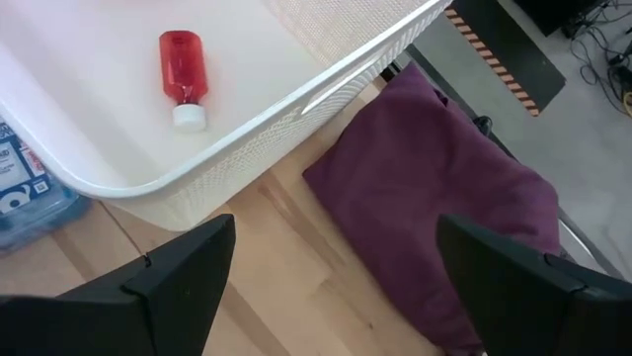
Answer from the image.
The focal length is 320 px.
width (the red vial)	1.6 inches
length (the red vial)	4.2 inches
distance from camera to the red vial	12.5 inches
